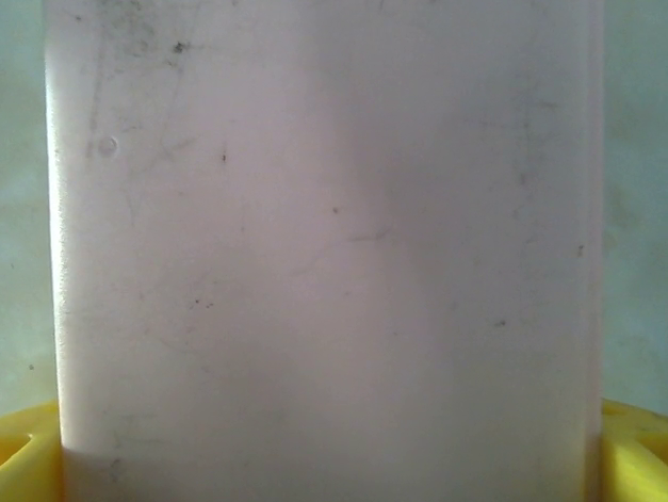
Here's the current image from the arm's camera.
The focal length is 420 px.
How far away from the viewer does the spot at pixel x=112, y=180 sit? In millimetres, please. I'd estimate 61 mm.
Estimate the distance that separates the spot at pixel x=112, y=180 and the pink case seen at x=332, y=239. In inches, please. The distance is about 1.3 in.
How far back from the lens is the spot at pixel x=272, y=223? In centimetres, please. Roughly 6.2 cm.
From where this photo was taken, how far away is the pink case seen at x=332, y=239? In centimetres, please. Somewhere near 6.2 cm.
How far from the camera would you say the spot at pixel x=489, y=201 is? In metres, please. Depth: 0.062 m.
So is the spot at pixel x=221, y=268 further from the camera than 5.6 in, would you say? nope
